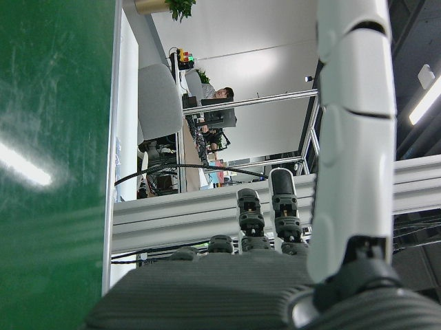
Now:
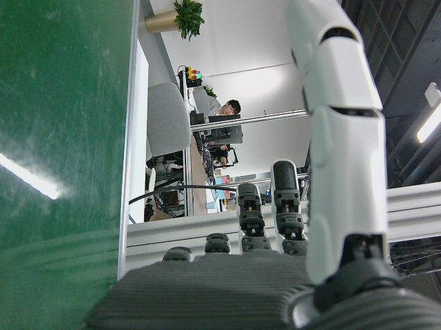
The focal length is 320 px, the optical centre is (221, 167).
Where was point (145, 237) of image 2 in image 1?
[134, 215]
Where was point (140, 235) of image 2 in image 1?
[130, 213]
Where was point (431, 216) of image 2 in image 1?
[421, 189]
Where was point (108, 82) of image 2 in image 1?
[91, 50]
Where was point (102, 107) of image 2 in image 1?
[85, 76]
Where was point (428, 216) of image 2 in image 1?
[419, 189]
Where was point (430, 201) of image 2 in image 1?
[421, 175]
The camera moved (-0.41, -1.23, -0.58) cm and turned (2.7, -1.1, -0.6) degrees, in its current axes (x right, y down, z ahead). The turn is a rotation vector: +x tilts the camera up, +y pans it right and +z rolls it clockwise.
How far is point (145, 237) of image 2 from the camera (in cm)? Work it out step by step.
Match in image 1: (134, 215)
Lens distortion: small
Without the rotation = (134, 215) rotated by (-2.7, 1.1, 0.6) degrees = (139, 229)
Disparity in y = 229 − 237 = -8 px, too small to triangulate
Depth ≈ 44.0 cm
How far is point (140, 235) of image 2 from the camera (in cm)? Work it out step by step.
Match in image 1: (130, 213)
Lens distortion: small
Without the rotation = (130, 213) rotated by (-2.7, 1.1, 0.6) degrees = (135, 227)
Disparity in y = 227 − 235 = -8 px, too small to triangulate
Depth ≈ 44.1 cm
